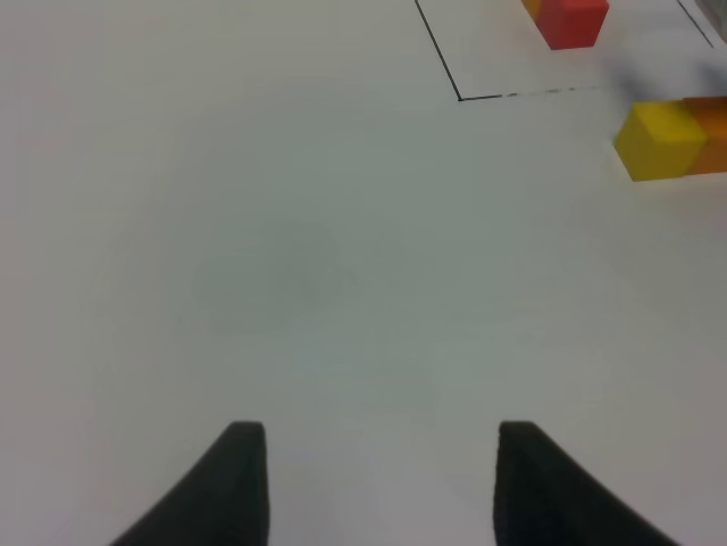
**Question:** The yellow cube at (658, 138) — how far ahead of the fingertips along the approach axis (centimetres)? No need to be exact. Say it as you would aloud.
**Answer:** thirty-seven centimetres

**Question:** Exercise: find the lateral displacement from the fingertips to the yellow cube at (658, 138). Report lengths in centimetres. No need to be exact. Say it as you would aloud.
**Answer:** right by twenty centimetres

